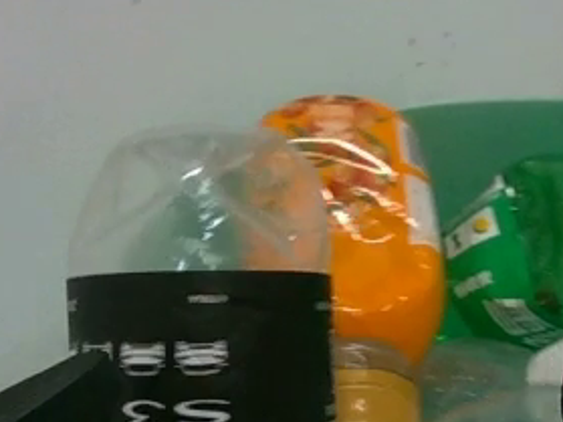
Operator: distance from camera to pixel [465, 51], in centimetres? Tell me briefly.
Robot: From the lens, pixel [465, 51] is about 39.6 cm away.
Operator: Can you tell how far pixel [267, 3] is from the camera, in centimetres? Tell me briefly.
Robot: Pixel [267, 3] has a depth from the camera of 33.4 cm.
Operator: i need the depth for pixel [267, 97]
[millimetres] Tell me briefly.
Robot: From the viewpoint of this photo, pixel [267, 97] is 357 mm away.
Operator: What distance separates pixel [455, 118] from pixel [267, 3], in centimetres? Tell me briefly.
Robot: The distance of pixel [455, 118] from pixel [267, 3] is about 10.0 cm.
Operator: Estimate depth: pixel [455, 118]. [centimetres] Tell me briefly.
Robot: The depth of pixel [455, 118] is 28.0 cm.
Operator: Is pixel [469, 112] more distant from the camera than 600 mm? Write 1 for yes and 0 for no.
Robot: 0
